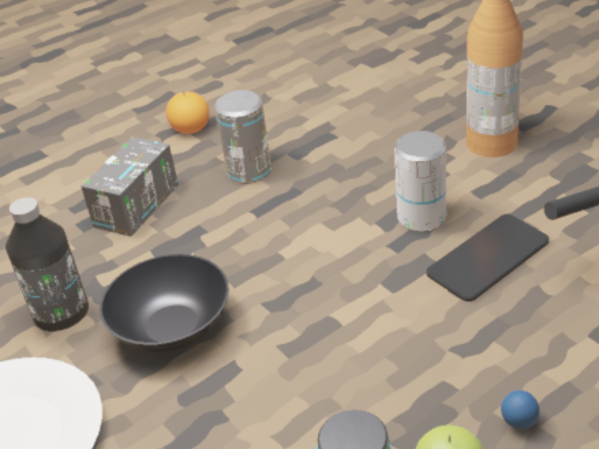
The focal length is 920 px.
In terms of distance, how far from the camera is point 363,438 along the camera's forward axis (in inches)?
31.69

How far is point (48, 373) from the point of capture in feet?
3.527

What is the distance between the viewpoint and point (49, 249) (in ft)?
3.533

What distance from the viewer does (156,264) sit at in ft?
3.799

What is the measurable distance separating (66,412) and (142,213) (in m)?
0.332

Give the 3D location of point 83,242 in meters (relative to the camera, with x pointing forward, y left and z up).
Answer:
(1.272, 0.289, -0.023)

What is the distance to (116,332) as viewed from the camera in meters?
1.090

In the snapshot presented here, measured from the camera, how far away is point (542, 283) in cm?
111.9

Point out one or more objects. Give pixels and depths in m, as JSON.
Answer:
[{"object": "bottle", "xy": [45, 268], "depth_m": 1.084}, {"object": "ball", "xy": [520, 410], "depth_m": 0.933}]

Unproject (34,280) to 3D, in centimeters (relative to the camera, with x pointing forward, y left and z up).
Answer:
(109.2, 30.3, -6.4)

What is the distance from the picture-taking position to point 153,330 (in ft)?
3.682

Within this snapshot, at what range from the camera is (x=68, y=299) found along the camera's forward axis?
3.694 ft
